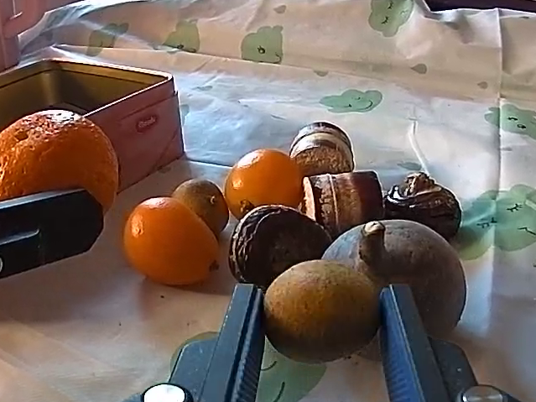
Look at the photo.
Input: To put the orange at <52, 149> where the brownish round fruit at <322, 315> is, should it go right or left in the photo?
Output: right
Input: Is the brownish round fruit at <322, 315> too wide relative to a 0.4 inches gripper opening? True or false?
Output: true
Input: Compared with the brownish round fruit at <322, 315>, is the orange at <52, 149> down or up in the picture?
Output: up
